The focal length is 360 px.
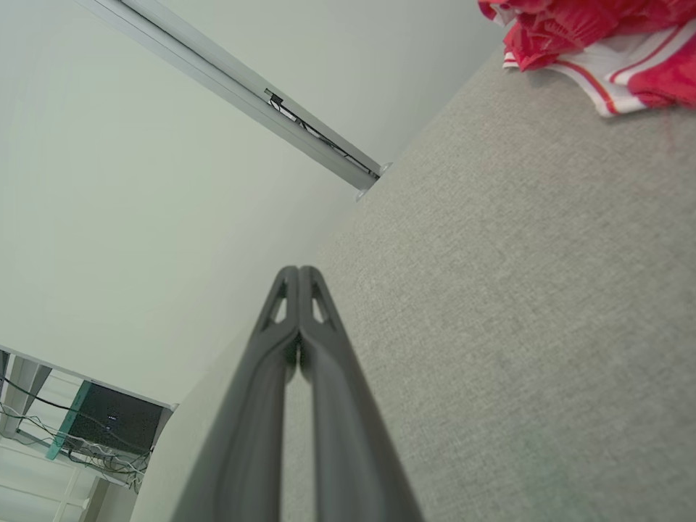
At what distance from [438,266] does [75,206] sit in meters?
0.783

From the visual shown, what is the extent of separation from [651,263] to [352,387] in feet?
0.500

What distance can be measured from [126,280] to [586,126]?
2.997ft

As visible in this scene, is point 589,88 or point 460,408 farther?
point 589,88

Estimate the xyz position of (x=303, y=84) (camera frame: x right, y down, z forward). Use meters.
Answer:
(-0.076, -0.302, 0.598)

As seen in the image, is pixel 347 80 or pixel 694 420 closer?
pixel 694 420

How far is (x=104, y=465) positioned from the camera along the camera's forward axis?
1.631 meters

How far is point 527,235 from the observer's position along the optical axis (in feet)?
0.675

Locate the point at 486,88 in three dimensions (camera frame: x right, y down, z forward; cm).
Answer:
(12.0, -15.2, 32.5)

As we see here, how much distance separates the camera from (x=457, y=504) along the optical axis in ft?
0.547

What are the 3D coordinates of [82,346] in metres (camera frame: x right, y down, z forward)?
(-0.775, 0.252, 0.949)

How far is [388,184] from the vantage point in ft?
1.256

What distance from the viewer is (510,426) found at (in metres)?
0.166

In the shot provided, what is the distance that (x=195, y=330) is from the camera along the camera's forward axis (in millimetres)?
936

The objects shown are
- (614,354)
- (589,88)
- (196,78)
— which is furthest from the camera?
(196,78)

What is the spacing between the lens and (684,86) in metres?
0.164

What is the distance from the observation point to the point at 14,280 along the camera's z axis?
0.787m

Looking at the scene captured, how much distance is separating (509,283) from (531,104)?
0.139m

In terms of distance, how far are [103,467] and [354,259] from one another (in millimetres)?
2047

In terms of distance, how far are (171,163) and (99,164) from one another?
144 mm

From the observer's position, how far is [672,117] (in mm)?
176

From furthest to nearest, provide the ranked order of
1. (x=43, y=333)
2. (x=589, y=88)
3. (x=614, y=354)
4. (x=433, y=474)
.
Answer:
(x=43, y=333) > (x=589, y=88) > (x=433, y=474) > (x=614, y=354)

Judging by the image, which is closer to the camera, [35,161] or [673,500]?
[673,500]
